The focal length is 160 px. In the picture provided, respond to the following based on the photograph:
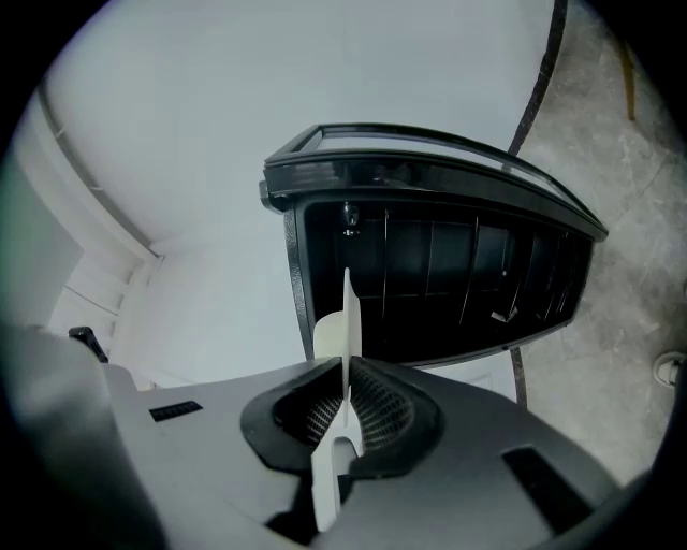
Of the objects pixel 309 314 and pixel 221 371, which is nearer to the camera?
pixel 309 314

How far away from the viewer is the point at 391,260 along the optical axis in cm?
55.4

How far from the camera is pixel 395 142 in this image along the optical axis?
365 millimetres

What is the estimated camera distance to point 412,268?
560 mm

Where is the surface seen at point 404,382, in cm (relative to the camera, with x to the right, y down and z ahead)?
(2.8, 5.2, 6.7)

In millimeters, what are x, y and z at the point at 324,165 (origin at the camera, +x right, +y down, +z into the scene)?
(-24, -122, 160)

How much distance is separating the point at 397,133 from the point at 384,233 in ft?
1.03

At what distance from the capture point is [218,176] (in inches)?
25.45

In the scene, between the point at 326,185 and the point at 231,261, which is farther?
the point at 231,261

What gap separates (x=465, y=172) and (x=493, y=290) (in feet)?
2.27

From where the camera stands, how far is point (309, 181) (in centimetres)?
17.3

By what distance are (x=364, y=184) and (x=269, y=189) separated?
0.12m

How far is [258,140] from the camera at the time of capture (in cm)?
58.0

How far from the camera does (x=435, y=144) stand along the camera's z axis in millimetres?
378

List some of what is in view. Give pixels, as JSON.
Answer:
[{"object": "plate", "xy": [347, 355]}]

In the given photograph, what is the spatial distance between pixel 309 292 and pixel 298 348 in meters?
0.55

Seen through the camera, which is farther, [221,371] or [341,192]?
[221,371]

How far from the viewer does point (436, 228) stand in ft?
1.66
